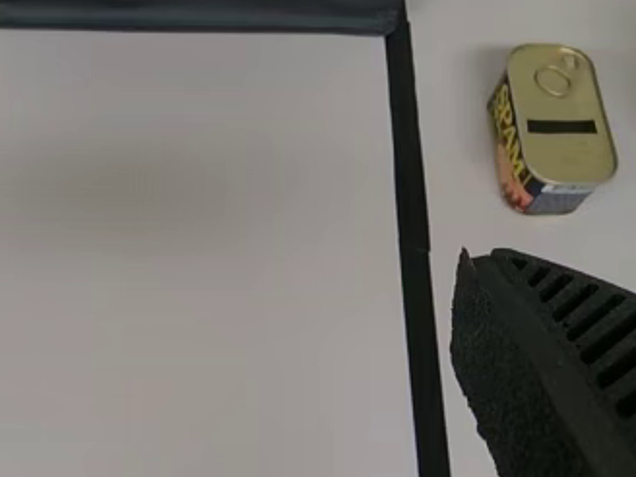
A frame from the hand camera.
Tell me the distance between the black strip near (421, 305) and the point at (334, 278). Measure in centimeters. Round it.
5 centimeters

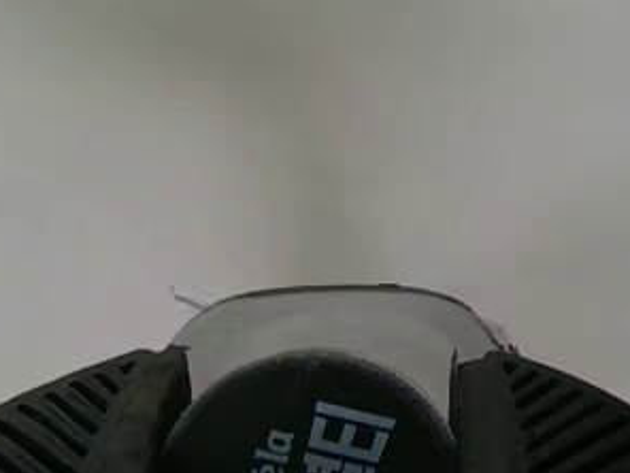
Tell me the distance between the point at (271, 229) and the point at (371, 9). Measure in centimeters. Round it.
10 centimeters

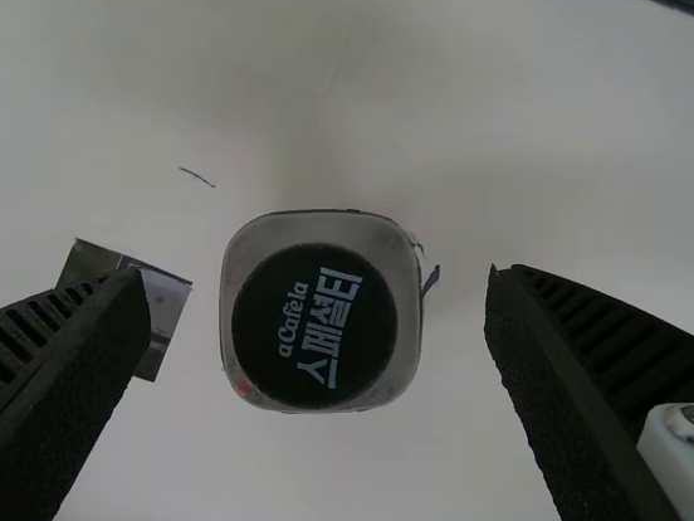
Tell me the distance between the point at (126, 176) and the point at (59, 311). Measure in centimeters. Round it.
20 centimeters

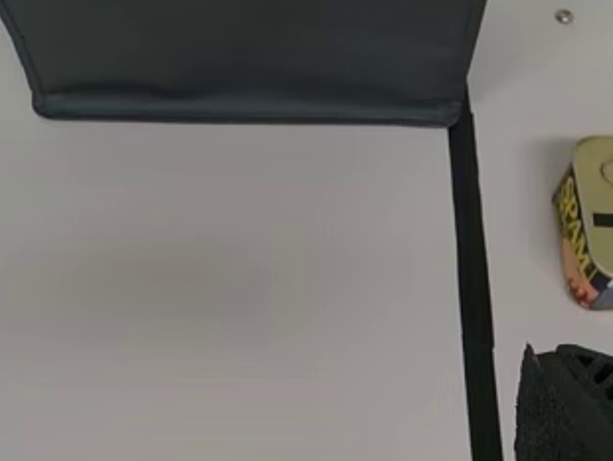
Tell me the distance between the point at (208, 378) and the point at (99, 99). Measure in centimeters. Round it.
21 centimeters

